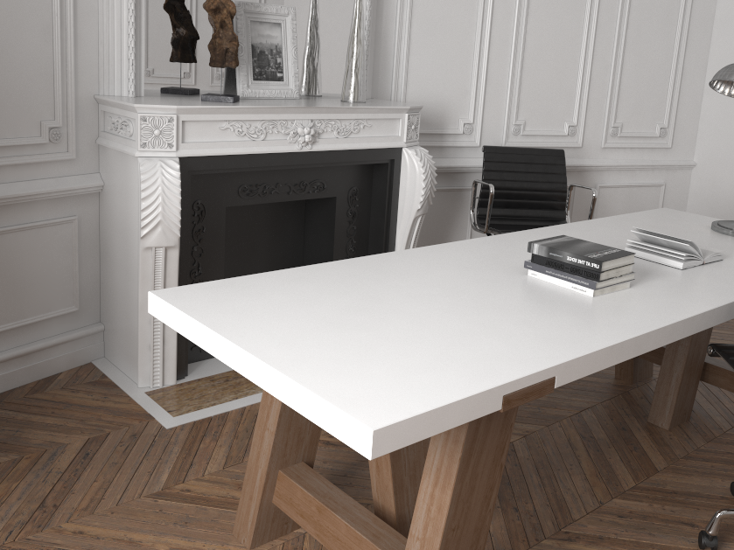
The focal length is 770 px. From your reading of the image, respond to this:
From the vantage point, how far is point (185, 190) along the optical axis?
3064 mm

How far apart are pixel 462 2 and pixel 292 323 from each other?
2.90m

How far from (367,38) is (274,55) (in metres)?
0.57

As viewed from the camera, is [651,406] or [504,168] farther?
[504,168]

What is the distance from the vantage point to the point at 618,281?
228 centimetres

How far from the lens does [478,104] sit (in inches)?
172

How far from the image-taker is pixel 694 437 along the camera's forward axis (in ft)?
10.0

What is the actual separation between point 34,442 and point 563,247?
191 centimetres

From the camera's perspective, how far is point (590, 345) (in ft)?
6.04

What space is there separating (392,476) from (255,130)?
5.56 feet

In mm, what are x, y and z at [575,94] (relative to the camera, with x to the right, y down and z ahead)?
(1278, -1104, 4648)

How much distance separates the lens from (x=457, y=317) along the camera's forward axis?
6.48ft

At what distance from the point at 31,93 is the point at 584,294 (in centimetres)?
216

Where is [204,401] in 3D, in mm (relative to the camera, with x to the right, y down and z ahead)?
(-638, 495, 3106)

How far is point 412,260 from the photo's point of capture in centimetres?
248

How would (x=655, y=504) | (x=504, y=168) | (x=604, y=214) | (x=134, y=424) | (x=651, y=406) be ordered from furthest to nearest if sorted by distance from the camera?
(x=604, y=214) → (x=504, y=168) → (x=651, y=406) → (x=134, y=424) → (x=655, y=504)

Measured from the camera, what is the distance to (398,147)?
146 inches

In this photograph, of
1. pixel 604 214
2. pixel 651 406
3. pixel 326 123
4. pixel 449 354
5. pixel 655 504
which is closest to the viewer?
pixel 449 354

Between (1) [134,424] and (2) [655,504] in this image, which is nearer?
(2) [655,504]

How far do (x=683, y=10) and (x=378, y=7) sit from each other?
2155 millimetres

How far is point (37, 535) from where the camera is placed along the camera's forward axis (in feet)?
7.45

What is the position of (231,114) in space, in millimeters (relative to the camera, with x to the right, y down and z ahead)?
(-550, -649, 3105)

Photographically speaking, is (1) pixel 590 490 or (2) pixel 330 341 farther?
(1) pixel 590 490
